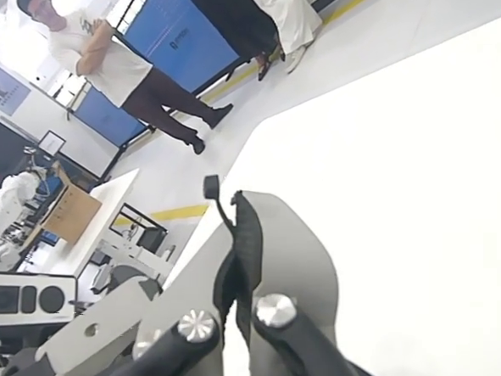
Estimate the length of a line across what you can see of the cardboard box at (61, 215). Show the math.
Real size: about 22.1 cm
Edges: (50, 232), (79, 188)
Apparent size = sqrt((79 - 50)^2 + (232 - 188)^2) = 53 px
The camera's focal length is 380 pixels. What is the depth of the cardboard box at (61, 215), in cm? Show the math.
Distance = focal length * real size / apparent size = 380 * 22.1 / 53 = 158.5 cm
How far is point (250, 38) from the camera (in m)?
2.704
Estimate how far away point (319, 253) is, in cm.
10.8
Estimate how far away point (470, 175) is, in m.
0.306
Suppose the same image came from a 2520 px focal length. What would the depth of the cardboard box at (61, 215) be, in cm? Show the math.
Distance = focal length * real size / apparent size = 2520 * 22.1 / 53 = 1050.8 cm
